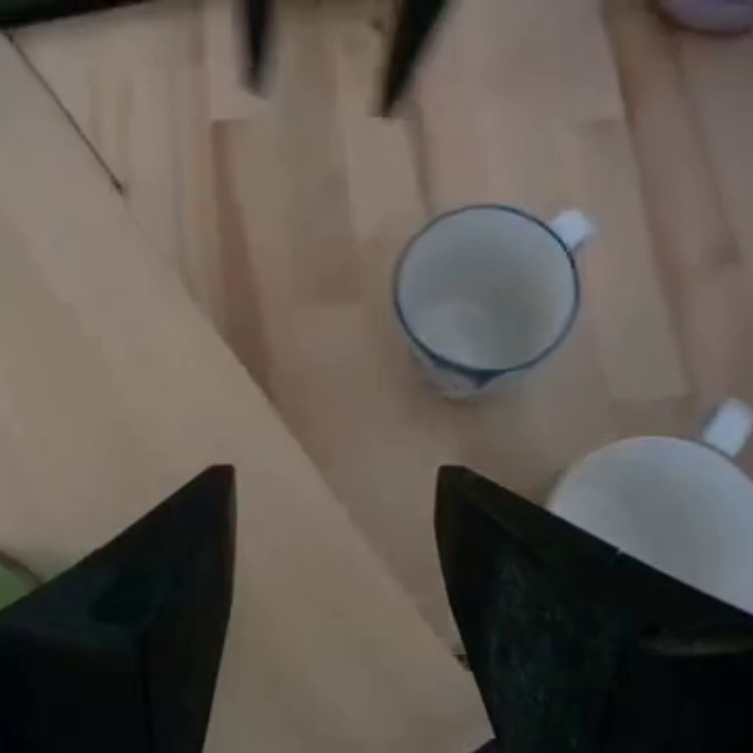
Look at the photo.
For someone standing opposite the camera and facing it, is the mug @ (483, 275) to their left or right of the handle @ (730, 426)?
[A] right
[B] left
-> [A] right
Which direction, left or right from the camera's perspective, does the mug travel if someone pushes it directly away from the handle?
[A] right
[B] left
-> [B] left
Moving your eyes upward from the bottom of the picture, which do you hit first: the mug or the handle?
[A] the mug
[B] the handle
-> [B] the handle
